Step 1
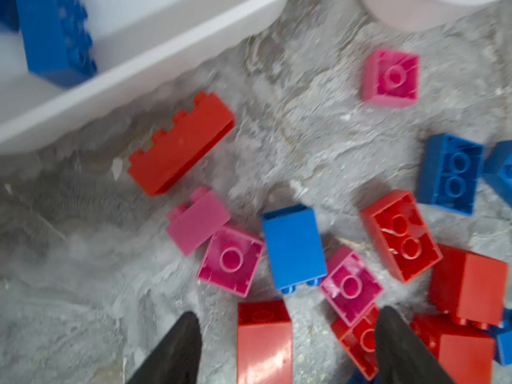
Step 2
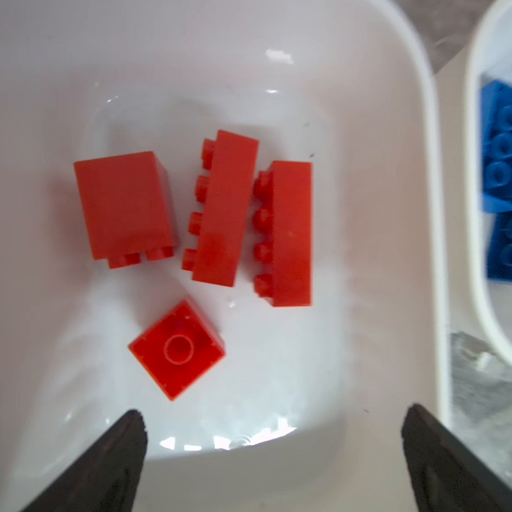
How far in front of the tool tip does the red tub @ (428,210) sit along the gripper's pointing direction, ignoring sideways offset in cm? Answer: Approximately 4.9 cm
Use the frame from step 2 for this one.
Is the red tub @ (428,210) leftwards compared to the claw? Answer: No
